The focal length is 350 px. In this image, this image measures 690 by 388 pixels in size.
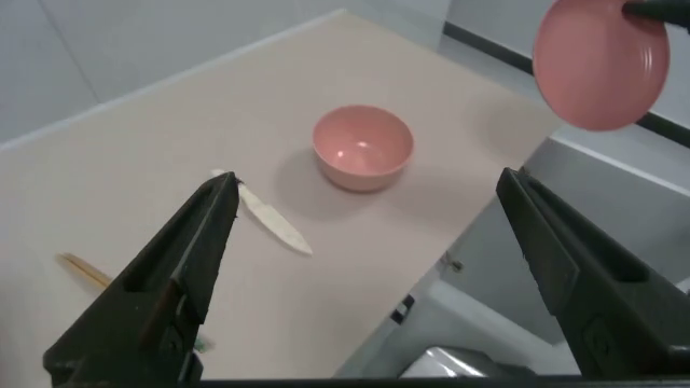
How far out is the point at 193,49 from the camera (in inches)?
26.69

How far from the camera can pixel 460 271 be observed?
111.1 cm

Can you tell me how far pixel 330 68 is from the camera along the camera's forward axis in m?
0.762

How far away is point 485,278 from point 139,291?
3.665ft

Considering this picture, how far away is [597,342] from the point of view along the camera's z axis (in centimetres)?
7.9

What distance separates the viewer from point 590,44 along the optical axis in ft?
1.358

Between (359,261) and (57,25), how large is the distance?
0.536m

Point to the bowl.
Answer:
[363,146]

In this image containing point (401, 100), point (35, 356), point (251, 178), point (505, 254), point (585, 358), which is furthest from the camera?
point (505, 254)

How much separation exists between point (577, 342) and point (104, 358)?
0.339ft

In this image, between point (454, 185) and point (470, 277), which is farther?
point (470, 277)

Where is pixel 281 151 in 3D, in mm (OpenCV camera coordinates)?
(-98, -76, 581)

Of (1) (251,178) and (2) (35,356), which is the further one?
(1) (251,178)

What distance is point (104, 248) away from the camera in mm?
444

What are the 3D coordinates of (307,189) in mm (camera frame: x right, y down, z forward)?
(-51, -13, 533)

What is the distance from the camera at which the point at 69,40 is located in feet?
1.706

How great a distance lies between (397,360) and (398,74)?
0.852 meters

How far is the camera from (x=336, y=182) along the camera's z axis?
50.2 cm
